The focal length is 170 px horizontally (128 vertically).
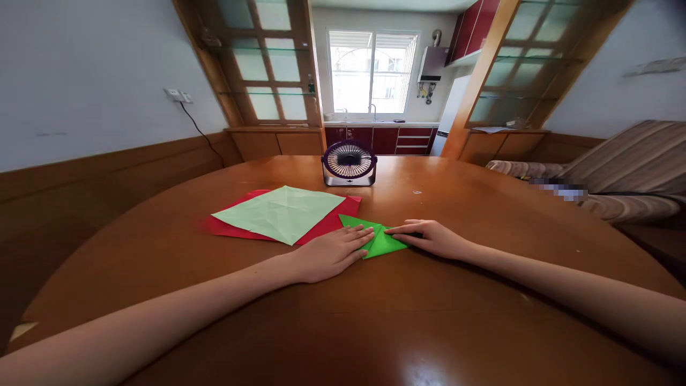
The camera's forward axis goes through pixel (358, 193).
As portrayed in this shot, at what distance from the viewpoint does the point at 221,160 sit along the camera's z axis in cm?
152.2

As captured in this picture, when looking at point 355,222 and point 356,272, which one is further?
point 355,222

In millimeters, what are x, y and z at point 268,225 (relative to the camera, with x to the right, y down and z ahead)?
(-182, 85, 345)

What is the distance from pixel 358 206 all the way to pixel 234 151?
5.772 feet

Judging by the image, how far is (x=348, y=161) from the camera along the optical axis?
19.90 inches

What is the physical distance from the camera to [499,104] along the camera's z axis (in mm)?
1754

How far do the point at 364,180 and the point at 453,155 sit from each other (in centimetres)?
167.1

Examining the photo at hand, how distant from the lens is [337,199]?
1.479 ft

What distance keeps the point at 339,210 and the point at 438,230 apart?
21.9 cm

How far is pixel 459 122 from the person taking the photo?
178.3 cm

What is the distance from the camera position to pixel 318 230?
1.113 feet

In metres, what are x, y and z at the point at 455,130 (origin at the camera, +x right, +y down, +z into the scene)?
(1.036, -0.903, 1.827)

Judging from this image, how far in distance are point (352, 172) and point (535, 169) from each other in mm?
1782

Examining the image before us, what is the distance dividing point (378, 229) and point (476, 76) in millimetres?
2120

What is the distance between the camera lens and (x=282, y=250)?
0.293m

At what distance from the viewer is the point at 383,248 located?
0.978ft

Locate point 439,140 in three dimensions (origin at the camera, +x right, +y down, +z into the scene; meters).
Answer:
(1.202, -1.063, 2.546)

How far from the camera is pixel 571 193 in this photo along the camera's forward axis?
142.5cm

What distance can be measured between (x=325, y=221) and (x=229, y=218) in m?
0.203
